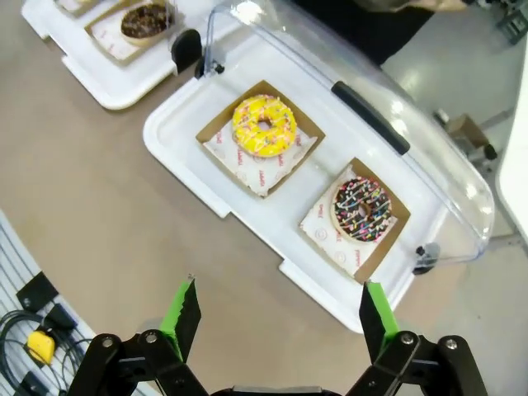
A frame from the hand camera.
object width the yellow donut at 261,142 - 0.09 metres.
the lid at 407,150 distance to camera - 0.26 metres.
